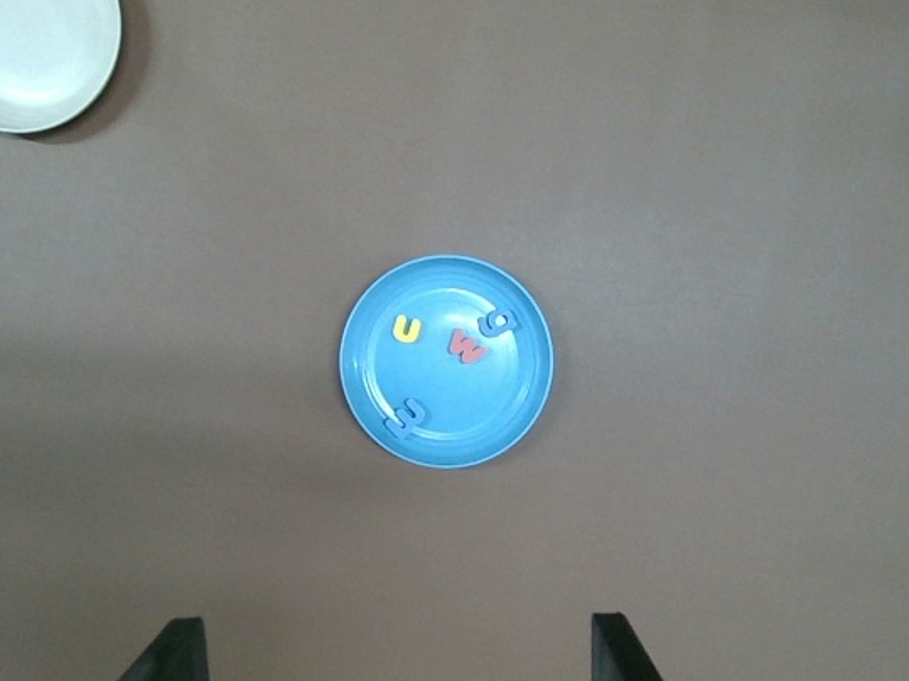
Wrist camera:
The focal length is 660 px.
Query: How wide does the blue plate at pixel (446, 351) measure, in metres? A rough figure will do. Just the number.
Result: 0.20
